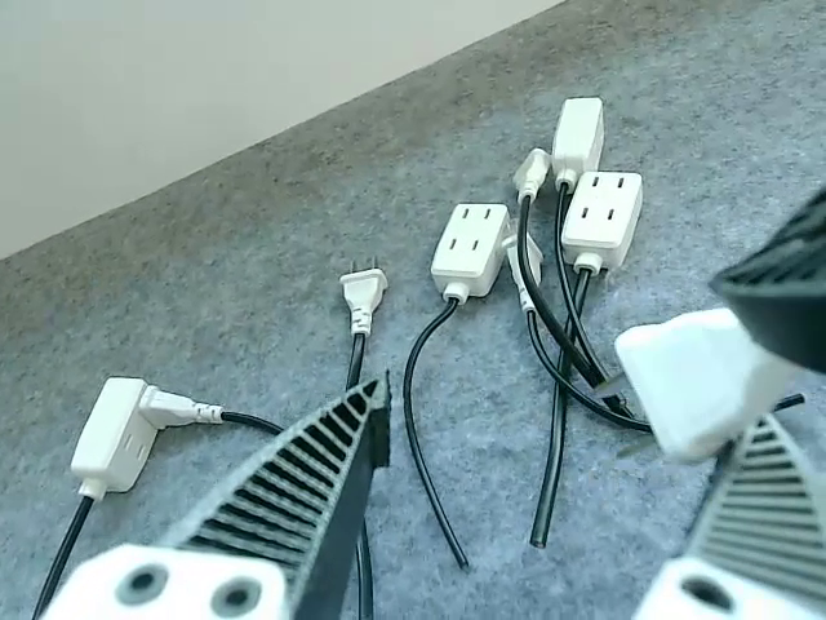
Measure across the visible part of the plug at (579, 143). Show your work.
Actual span ≈ 2.6 cm
Endpoints: (554, 139), (602, 148)
Apparent span = √((602 − 554)² + (148 − 139)²) = 49 px
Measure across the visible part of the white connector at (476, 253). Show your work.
Actual span ≈ 3.3 cm
Endpoints: (439, 242), (502, 261)
Apparent span = √((502 − 439)² + (261 − 242)²) = 66 px
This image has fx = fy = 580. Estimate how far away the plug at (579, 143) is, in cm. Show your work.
Depth = focal length × actual span ÷ apparent span = 580 × 2.6 ÷ 49 = 30.8 cm
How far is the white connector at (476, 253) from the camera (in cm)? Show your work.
Depth = focal length × actual span ÷ apparent span = 580 × 3.3 ÷ 66 = 29.0 cm
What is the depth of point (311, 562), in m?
0.084
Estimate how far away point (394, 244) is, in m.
0.330
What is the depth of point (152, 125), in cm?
41.9
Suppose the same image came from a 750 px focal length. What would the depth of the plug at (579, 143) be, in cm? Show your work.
Depth = focal length × actual span ÷ apparent span = 750 × 2.6 ÷ 49 = 39.8 cm
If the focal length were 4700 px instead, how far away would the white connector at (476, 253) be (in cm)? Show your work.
Depth = focal length × actual span ÷ apparent span = 4700 × 3.3 ÷ 66 = 235.0 cm
